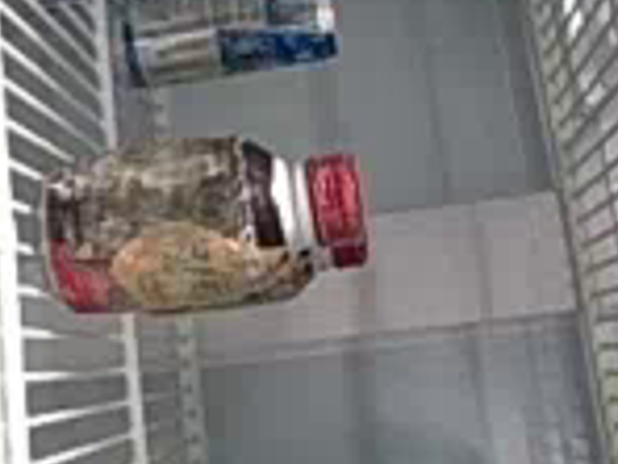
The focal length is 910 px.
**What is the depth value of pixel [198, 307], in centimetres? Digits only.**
37.8

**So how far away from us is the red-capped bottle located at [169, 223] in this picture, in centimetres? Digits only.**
35.6

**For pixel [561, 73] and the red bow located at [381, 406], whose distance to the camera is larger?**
can't see any red bow

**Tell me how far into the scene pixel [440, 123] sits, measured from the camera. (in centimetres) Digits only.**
68.0

